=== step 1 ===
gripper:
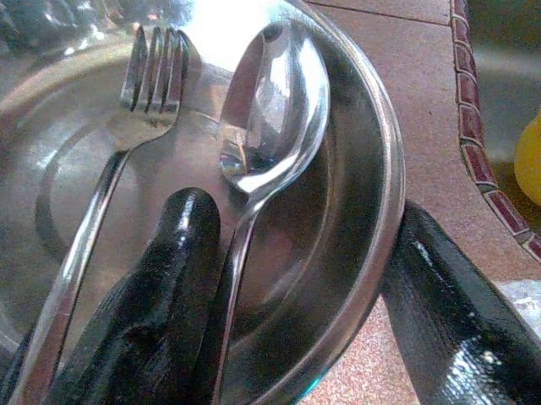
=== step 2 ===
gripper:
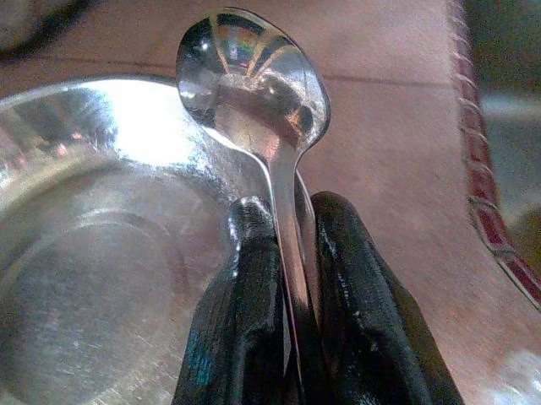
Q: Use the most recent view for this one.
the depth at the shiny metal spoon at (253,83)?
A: 11.2 cm
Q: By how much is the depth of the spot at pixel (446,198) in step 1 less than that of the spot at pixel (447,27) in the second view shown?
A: 7.8 cm
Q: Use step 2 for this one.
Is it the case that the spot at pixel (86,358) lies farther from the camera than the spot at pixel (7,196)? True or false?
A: False
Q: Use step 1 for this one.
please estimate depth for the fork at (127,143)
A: 13.1 cm
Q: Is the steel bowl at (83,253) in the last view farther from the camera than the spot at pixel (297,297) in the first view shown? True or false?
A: True
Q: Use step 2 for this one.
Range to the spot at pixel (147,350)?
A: 12.2 cm
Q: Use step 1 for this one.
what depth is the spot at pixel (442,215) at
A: 12.6 cm
